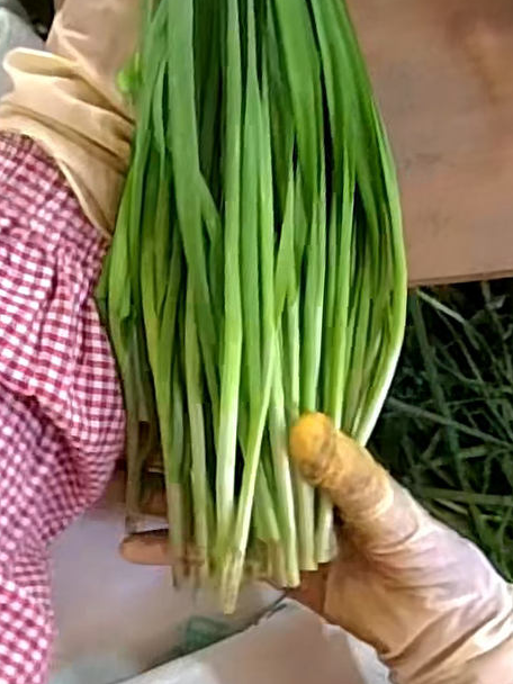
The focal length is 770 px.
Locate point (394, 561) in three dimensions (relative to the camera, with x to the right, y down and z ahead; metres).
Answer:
(0.047, 0.076, 0.264)

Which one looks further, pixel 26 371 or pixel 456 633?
pixel 456 633

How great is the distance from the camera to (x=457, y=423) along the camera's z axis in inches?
20.89

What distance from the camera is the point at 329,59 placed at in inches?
9.81

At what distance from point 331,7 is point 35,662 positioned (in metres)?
0.227

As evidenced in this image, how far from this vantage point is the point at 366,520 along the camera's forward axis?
10.06 inches

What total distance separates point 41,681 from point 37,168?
161 millimetres

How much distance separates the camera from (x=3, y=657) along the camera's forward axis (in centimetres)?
22.6

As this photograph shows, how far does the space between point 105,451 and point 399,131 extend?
17.2 centimetres

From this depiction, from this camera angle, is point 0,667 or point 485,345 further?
point 485,345

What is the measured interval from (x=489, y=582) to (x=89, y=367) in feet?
0.535

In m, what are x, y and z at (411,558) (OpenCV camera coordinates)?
(0.053, 0.075, 0.263)

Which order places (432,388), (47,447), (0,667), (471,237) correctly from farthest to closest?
(432,388)
(471,237)
(47,447)
(0,667)

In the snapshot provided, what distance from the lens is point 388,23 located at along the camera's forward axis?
1.050 feet

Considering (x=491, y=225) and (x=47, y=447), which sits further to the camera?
(x=491, y=225)

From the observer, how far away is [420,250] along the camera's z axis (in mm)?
305

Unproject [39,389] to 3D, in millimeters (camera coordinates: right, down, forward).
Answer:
(-65, 14, 227)

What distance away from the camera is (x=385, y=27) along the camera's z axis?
1.048ft

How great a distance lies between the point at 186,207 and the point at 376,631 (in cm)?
16.9

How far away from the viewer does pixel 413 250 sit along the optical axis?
0.305 m

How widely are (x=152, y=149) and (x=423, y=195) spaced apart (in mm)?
120

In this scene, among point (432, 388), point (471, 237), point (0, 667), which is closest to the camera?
point (0, 667)

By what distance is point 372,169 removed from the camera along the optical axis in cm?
25.9
